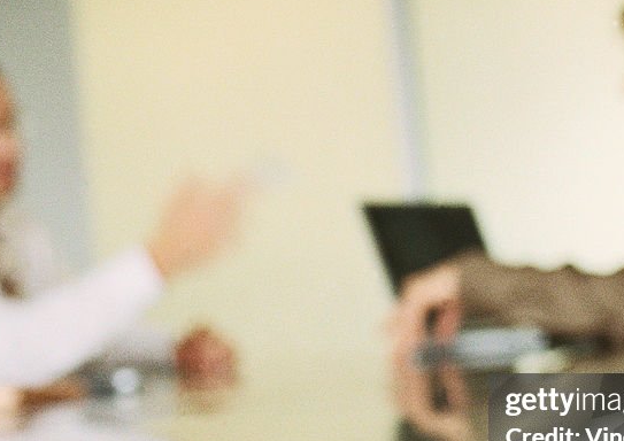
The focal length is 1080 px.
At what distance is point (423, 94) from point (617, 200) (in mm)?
642

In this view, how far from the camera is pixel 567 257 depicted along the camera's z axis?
3.03 m

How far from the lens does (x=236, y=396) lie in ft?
4.24

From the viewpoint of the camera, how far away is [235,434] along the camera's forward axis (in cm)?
85

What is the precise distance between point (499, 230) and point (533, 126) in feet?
1.03

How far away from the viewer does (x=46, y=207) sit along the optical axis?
3.41 metres

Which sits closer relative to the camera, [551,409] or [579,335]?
[551,409]

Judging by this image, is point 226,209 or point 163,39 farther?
point 163,39

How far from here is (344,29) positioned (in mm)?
3262

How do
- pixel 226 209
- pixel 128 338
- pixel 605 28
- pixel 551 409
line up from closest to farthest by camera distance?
pixel 551 409, pixel 226 209, pixel 128 338, pixel 605 28

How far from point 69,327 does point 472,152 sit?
176 centimetres

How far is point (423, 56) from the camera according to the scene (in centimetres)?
320

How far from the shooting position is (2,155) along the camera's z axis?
2.12 m

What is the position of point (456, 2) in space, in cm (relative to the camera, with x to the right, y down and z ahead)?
(42, -63, 318)

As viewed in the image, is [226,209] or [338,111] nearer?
[226,209]

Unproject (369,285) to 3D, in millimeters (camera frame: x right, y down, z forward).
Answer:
(171, 193, 3216)

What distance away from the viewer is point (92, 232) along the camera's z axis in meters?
3.40

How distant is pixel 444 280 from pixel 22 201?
89.4 inches

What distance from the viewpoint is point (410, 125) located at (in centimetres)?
319

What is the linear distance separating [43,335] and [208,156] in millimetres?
1728

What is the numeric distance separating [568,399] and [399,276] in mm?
919

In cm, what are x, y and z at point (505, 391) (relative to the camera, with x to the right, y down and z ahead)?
(18, 16, 99)

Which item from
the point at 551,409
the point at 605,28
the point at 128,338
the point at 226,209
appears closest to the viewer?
the point at 551,409
